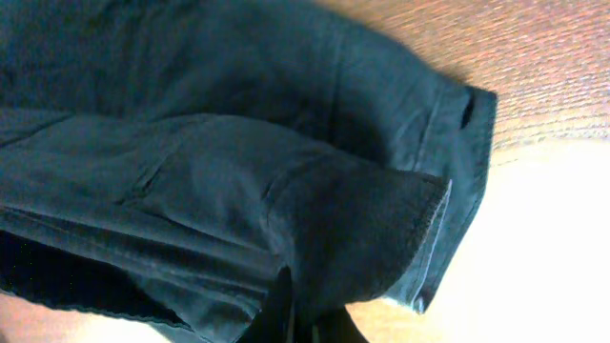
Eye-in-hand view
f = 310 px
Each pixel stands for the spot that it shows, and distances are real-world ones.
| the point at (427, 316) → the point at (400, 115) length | 14.4 centimeters |
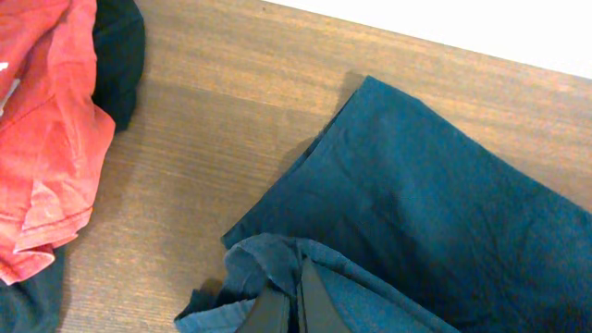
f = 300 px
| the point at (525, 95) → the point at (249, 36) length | 36.6 centimeters |
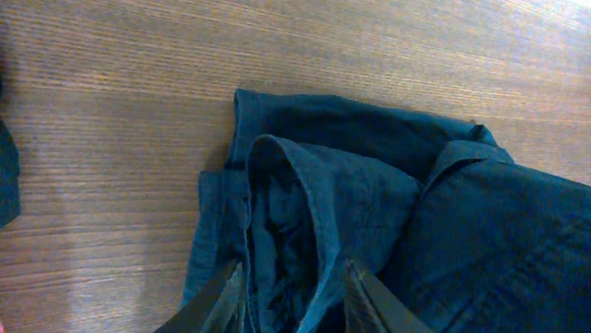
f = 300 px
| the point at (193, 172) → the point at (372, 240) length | 12.1 centimeters |
